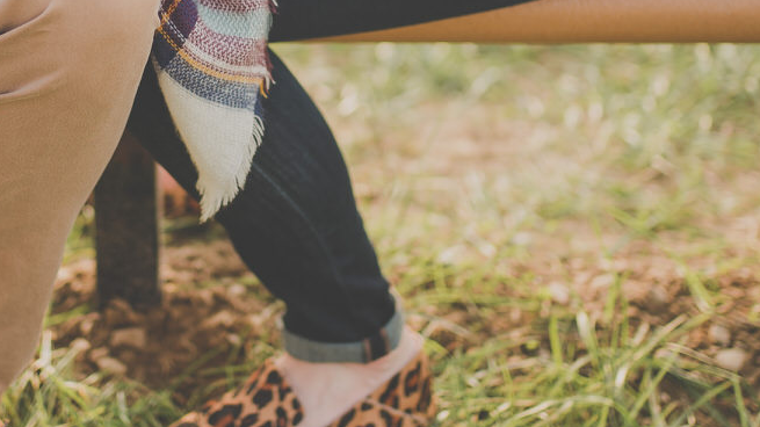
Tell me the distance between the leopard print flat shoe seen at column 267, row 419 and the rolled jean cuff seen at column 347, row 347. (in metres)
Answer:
0.09 meters
